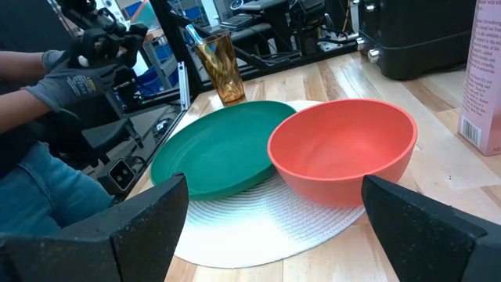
Query: How far to the side of the end effector does the red bowl at (x=340, y=149) lie? Use a full sentence.
Result: The arm's lateral step to align the jaws with the red bowl at (x=340, y=149) is 10.4 cm to the right.
Query: What distance separates the red bowl at (x=340, y=149) from the camera? Use a full sentence.
Result: The red bowl at (x=340, y=149) appears at a camera distance of 33.0 cm.
